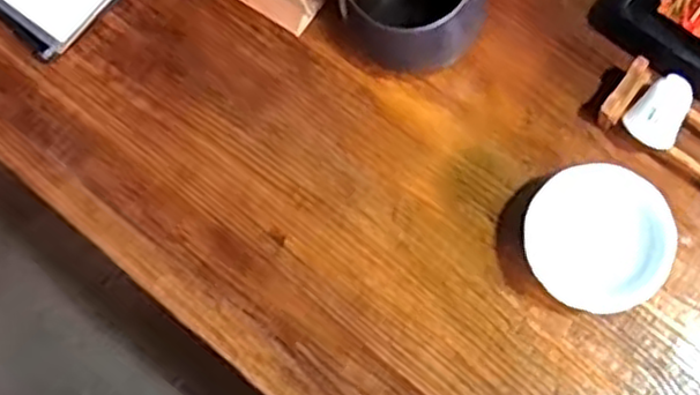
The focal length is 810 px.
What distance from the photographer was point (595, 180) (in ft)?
2.164

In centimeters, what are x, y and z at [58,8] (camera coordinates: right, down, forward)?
(-27.4, -18.1, 82.5)

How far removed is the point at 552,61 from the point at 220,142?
0.326 metres

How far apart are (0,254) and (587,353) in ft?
4.113

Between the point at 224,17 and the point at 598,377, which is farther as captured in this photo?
the point at 224,17

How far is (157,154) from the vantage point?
2.631ft

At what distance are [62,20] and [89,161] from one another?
0.463ft

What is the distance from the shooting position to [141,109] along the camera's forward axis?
2.678ft

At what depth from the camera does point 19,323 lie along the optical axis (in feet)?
5.252

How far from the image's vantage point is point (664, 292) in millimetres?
702

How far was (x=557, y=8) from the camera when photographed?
0.760m

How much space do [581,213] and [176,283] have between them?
371 millimetres

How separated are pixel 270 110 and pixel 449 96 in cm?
17.2

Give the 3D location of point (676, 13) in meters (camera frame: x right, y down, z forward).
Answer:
(0.293, -0.165, 0.693)

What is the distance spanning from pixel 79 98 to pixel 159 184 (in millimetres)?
118

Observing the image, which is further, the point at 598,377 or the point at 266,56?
the point at 266,56

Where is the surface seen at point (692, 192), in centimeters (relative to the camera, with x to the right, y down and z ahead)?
(31.3, -0.5, 70.5)

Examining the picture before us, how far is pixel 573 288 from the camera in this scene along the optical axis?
65.2cm

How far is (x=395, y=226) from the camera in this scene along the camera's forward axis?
753 mm

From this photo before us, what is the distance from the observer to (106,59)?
832 millimetres
